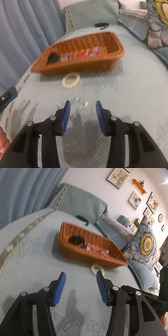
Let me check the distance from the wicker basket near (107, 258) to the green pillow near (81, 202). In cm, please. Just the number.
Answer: 107.1
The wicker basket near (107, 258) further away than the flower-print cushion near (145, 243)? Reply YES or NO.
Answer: NO.
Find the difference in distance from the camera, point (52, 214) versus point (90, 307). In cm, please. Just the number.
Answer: 45.5
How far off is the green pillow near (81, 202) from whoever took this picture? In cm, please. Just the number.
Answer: 101.0
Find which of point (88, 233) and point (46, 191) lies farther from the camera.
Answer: point (46, 191)
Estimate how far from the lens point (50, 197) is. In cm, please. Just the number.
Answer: 88.9
